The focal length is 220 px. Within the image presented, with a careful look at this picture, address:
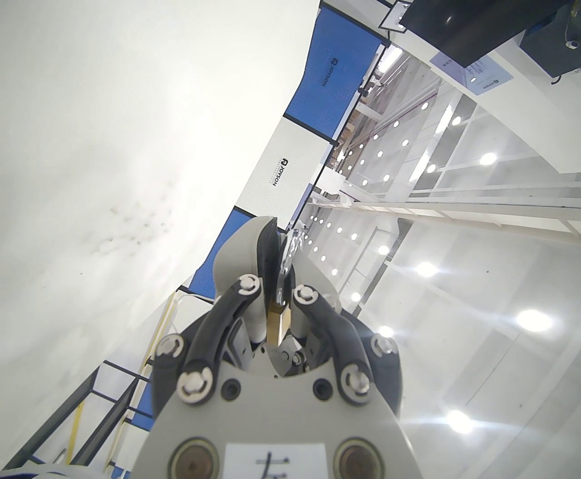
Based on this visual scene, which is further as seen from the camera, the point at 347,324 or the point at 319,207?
the point at 319,207

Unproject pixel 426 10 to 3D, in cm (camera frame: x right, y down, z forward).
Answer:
(115.9, -184.6, 155.0)

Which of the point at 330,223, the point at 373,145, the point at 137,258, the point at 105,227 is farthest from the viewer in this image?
the point at 330,223

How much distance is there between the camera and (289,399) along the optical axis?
0.187 feet

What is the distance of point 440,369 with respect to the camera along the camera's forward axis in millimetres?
4015

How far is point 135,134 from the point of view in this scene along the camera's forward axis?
11.6cm

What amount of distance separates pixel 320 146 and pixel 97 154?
9.747ft

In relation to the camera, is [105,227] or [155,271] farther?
[155,271]

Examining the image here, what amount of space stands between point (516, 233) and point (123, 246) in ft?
18.02

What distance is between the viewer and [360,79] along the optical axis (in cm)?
259.2

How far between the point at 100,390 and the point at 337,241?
6709 millimetres

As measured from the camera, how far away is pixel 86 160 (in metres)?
0.10

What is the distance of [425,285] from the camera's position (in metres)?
4.66

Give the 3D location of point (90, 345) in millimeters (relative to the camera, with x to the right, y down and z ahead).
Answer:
(-185, 102, 197)

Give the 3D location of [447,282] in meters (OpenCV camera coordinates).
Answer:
(3.397, 0.888, 4.340)

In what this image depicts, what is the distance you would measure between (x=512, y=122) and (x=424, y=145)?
2.63 metres

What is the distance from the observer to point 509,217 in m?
3.39

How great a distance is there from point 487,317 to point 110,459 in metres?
7.68

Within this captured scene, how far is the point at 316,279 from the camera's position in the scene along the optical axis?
10.8 cm

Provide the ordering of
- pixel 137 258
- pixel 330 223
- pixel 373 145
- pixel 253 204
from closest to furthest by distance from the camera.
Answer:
pixel 137 258
pixel 253 204
pixel 373 145
pixel 330 223

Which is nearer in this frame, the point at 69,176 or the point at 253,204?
the point at 69,176

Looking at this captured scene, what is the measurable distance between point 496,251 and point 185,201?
17.697 feet

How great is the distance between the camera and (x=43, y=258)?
0.10 m
